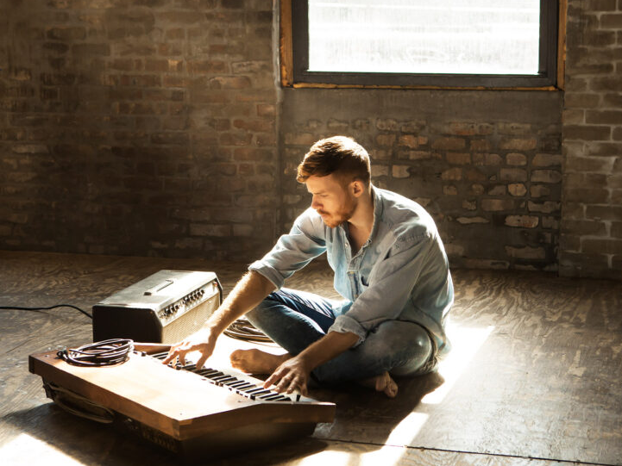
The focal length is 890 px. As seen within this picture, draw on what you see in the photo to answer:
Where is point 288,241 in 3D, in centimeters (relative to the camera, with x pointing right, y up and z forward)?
(-8, -3, 323)

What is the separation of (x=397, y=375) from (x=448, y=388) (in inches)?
7.5

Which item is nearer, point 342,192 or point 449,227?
point 342,192

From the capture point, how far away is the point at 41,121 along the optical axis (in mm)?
5656

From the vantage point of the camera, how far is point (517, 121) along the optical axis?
507 centimetres

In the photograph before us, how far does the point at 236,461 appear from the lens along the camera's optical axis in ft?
8.50

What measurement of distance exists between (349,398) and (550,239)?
7.99ft

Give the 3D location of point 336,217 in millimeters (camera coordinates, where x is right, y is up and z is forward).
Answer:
(86, 52, 2968)

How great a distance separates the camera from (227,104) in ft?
17.6

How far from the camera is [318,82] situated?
211 inches

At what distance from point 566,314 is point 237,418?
223 cm

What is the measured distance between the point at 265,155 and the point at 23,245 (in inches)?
69.3

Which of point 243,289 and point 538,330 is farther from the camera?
point 538,330

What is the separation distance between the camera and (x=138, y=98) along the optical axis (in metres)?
5.49

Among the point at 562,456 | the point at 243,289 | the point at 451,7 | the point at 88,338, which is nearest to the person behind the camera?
the point at 562,456

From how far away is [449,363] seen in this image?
3510 millimetres

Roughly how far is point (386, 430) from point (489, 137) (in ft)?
8.85

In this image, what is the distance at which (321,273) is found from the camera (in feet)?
17.2

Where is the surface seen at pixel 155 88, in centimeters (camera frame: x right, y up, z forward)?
(-94, 88, 546)

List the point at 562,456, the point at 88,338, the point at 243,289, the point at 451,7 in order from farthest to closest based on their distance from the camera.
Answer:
1. the point at 451,7
2. the point at 88,338
3. the point at 243,289
4. the point at 562,456

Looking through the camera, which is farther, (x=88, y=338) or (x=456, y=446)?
(x=88, y=338)

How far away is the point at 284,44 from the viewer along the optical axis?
536 cm

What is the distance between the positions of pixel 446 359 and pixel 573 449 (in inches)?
37.7
